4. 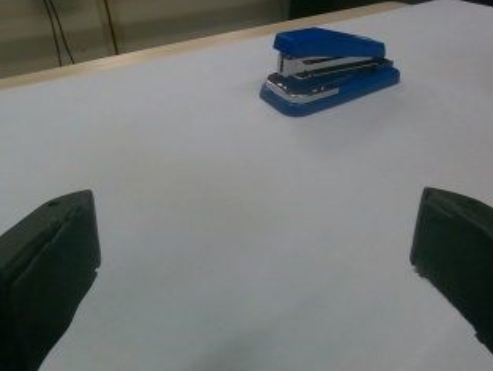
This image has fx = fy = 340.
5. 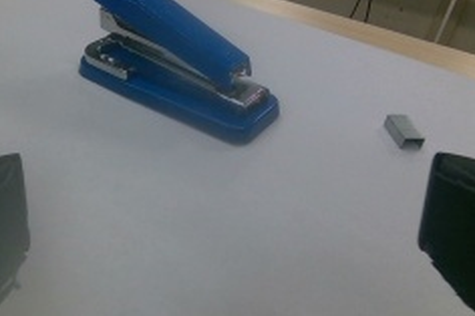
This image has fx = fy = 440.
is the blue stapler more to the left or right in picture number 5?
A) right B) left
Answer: B
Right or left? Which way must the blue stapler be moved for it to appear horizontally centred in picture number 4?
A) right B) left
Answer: B
